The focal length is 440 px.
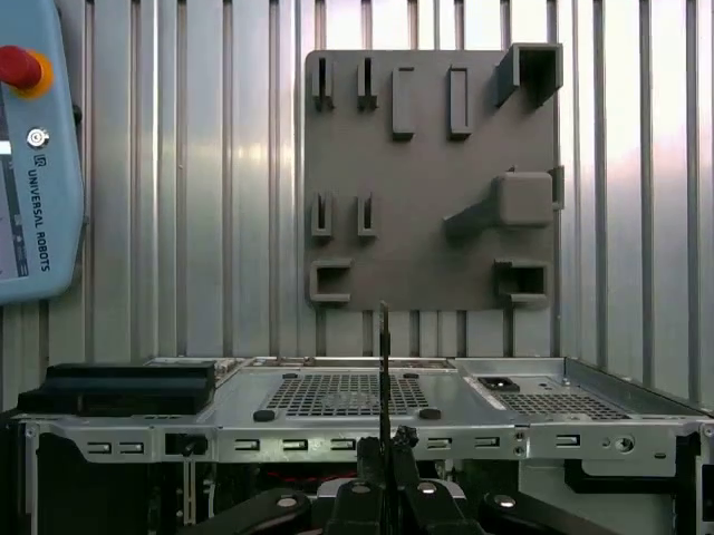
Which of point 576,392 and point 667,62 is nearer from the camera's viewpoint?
point 576,392

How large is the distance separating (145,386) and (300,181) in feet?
0.676

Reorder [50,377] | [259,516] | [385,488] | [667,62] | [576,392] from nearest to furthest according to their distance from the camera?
[259,516]
[385,488]
[50,377]
[576,392]
[667,62]

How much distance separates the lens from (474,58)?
0.367 meters

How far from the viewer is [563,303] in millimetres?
372

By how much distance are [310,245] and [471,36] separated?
22.5 cm

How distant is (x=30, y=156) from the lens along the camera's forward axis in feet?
1.104

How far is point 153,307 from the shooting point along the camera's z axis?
0.372m

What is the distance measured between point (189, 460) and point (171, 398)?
0.036 meters

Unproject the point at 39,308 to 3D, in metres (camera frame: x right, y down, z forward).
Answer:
(-0.269, 0.030, 0.373)

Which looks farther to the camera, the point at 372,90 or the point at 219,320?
the point at 219,320

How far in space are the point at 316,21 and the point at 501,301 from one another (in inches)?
11.18

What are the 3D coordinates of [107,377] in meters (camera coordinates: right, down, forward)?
(-0.134, 0.056, 0.236)

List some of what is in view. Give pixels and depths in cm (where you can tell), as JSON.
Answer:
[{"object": "red button", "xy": [17, 67]}, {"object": "pale blue pendant", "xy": [39, 213], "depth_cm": 33.7}]

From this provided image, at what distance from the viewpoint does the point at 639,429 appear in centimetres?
20.3

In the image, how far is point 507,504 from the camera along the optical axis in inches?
4.16

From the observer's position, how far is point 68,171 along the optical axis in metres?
0.337

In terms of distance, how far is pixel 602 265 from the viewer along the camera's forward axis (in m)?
0.371
